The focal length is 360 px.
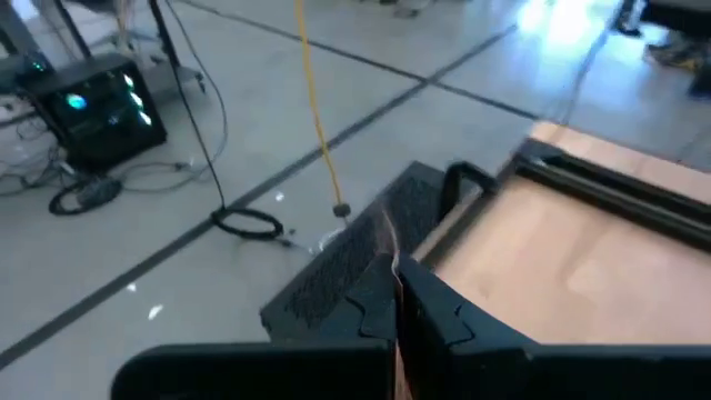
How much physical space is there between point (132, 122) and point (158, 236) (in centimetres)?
75.9

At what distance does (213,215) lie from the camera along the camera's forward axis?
1608mm

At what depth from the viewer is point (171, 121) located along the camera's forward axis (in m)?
2.247

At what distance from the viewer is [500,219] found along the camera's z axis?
47.5 cm

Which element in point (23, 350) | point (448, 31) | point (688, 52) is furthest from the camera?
point (448, 31)

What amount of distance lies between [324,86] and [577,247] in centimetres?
236.5

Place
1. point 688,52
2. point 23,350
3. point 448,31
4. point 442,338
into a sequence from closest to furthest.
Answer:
point 442,338, point 23,350, point 688,52, point 448,31

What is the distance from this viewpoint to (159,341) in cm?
122.2

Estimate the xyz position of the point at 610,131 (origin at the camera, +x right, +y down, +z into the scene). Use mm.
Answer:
(1492, -428, 2111)

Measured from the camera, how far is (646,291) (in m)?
0.393

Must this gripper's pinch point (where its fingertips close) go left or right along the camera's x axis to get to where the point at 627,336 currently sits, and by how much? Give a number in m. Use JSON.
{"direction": "right", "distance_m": 0.260}

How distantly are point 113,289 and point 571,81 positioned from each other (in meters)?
3.002

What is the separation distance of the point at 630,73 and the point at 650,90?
262mm

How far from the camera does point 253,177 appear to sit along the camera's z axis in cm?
183.8

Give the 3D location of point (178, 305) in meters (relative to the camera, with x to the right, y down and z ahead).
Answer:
(-0.666, 0.373, 1.322)

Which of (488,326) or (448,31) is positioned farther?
(448,31)

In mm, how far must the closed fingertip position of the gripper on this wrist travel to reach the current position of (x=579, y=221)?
457

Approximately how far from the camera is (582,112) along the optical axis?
2274 mm

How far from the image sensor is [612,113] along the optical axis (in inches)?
88.99

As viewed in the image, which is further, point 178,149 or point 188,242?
point 178,149

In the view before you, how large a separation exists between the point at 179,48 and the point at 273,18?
1.036 metres

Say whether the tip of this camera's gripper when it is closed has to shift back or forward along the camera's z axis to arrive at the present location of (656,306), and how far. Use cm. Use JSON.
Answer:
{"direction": "forward", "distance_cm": 27.1}

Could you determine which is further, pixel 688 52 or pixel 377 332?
pixel 688 52

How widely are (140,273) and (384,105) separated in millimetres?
1676

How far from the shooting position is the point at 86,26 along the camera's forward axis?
273.5cm

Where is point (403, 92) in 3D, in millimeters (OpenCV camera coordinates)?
(312, -766, 2478)

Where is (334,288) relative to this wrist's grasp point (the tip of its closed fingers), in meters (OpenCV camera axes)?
(-0.057, 0.150, 0.611)
